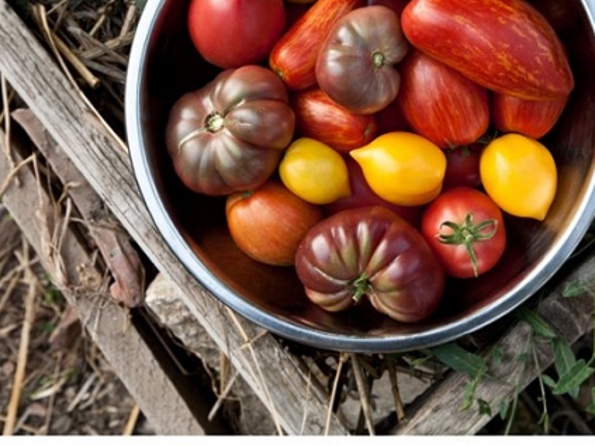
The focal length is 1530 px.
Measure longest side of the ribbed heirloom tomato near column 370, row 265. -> I'd guess 8.6 cm.
